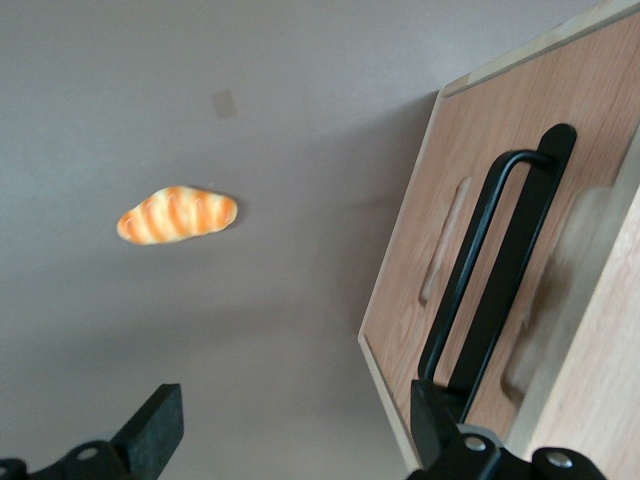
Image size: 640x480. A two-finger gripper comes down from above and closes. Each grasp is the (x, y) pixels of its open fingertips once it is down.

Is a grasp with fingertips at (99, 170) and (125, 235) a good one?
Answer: No

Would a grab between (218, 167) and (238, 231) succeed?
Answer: No

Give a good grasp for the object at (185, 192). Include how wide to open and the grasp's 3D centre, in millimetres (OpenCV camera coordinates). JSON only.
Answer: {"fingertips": [[168, 178], [189, 245]], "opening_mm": 82, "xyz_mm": [-170, -39, 458]}

